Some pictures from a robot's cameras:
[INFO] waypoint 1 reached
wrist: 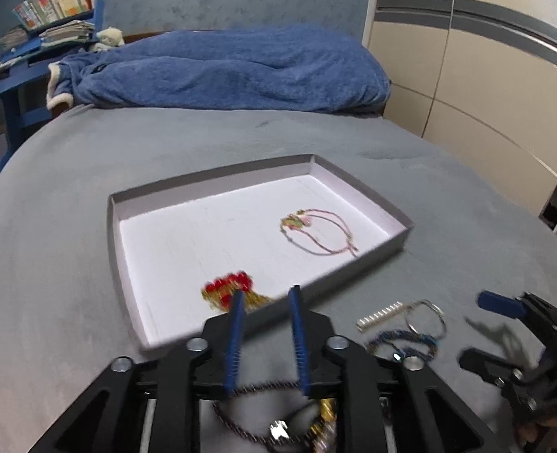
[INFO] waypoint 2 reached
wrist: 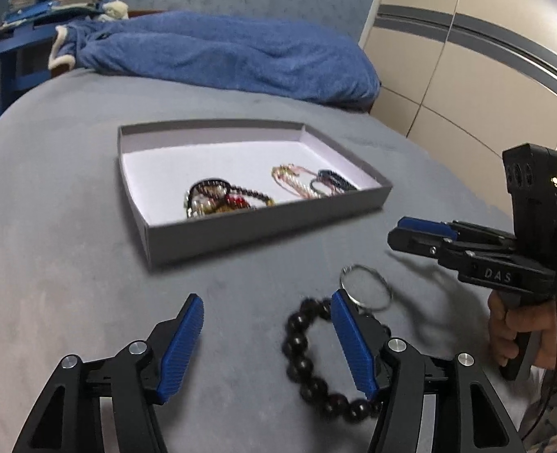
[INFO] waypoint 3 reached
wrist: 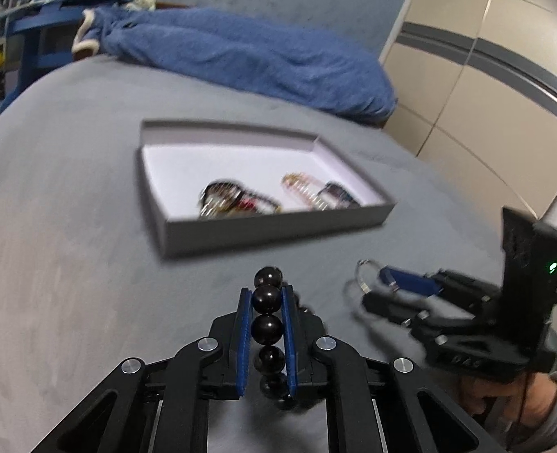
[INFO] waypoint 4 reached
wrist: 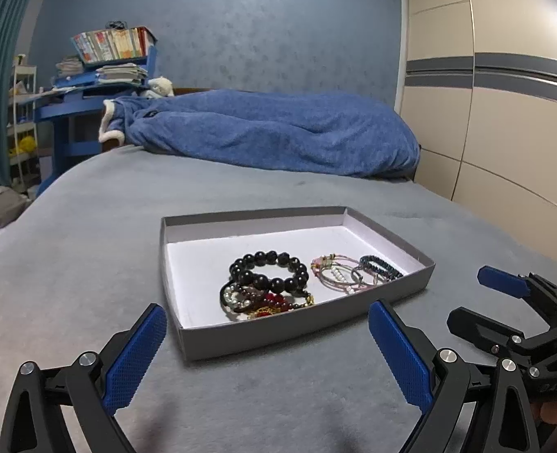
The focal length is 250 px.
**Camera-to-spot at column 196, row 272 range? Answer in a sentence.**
The depth is 25.5 cm.

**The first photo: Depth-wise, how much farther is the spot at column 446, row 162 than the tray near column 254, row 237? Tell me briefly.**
Around 39.4 cm, I think.

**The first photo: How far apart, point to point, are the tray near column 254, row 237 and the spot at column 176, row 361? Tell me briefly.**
Close to 20.0 cm.

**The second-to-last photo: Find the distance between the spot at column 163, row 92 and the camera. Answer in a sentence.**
It's about 49.1 cm away.

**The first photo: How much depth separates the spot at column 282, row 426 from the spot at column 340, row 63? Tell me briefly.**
74.0 cm behind.

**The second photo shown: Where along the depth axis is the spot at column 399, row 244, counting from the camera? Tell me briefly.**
About 18.2 cm.

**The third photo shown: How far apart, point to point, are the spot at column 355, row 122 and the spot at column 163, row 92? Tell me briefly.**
Around 81.0 cm.

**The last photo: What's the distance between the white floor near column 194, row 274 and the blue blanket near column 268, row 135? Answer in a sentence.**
My estimate is 81.8 cm.

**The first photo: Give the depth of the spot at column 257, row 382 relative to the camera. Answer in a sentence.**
That's 14.6 cm.

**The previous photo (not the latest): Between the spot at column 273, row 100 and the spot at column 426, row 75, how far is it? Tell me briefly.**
Roughly 138.0 cm in a straight line.

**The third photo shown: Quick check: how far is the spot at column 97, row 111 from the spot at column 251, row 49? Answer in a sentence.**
My estimate is 73.3 cm.

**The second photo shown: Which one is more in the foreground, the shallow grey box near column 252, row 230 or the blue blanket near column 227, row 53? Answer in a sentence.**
It looks like the shallow grey box is nearer.

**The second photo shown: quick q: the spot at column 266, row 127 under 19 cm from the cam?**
no

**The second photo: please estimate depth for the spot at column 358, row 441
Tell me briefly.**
Depth: 9.6 cm.

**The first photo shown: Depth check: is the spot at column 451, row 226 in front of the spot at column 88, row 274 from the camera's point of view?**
no

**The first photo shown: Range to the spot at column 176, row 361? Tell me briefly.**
Close to 6.5 cm.

